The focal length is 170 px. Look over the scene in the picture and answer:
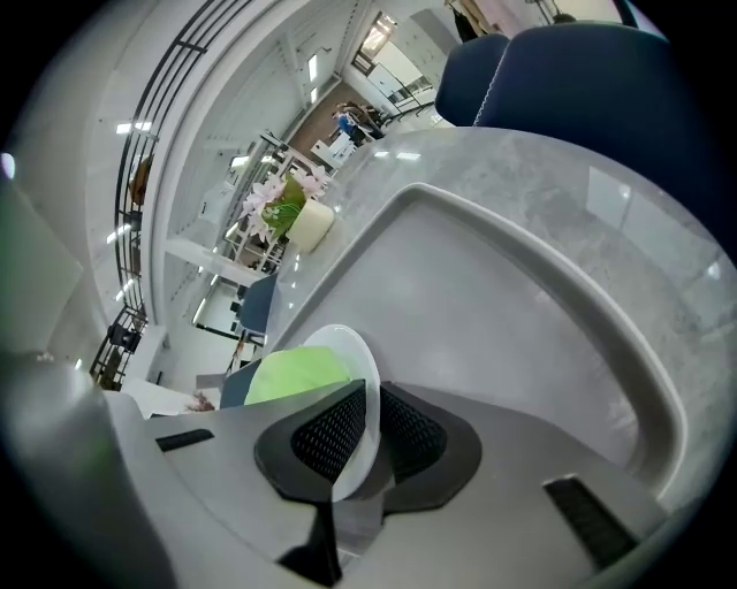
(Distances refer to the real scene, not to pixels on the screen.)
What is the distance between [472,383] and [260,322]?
0.734 metres

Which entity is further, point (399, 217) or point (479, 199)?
point (399, 217)

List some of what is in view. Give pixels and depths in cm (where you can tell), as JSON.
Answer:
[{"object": "vegetable", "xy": [295, 371]}, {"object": "tray", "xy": [507, 298], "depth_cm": 8.1}, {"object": "dish", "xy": [348, 345]}]

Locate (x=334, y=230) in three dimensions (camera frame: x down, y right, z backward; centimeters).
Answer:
(-14.9, -7.8, -36.2)

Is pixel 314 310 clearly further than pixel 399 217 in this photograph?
Yes

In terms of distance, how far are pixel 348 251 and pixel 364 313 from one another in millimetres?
80

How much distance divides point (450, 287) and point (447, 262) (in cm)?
2.0

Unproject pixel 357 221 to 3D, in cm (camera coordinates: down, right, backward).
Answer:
(-13.7, -2.3, -29.2)

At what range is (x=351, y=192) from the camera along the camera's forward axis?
0.391m

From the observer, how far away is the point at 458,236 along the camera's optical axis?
11.5cm

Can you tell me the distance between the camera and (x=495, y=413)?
0.073 meters

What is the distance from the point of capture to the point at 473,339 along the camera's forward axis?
0.088 m

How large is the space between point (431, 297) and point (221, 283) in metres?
6.706

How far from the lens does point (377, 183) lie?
0.301 meters

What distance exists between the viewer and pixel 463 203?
0.104 m

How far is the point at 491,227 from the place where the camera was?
9.0 cm

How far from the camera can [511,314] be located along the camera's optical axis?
76mm

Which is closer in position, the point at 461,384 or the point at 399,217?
the point at 461,384
